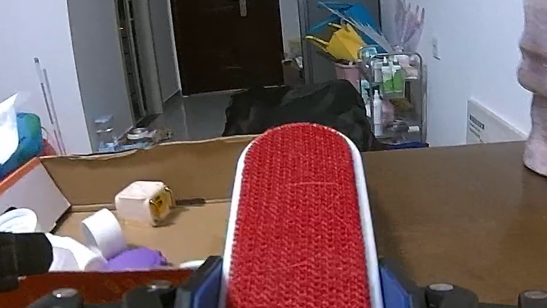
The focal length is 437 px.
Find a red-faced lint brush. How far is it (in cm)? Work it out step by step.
Location: (300, 250)
Opposite edges: (223, 271), (377, 255)
Apparent size = sqrt((377 - 223)**2 + (271 - 255)**2) = 155 px
True size ~ 4.8 cm
Distance from the camera = focal length * true size / apparent size = 437 * 4.8 / 155 = 13.5 cm
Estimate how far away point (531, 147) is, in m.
0.46
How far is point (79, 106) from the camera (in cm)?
251.7
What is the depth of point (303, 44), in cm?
297.6
